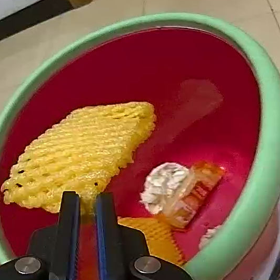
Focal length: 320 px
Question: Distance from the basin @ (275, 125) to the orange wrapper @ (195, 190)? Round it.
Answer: 26 centimeters

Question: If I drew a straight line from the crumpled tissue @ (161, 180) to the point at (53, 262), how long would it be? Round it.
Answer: 34 centimeters

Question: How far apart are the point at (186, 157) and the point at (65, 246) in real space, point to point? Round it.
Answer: 35 centimeters

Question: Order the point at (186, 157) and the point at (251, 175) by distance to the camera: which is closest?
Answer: The point at (251, 175)

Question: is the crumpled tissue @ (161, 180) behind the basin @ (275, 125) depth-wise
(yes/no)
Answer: Yes

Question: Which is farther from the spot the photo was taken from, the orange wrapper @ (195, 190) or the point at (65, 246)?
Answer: The orange wrapper @ (195, 190)

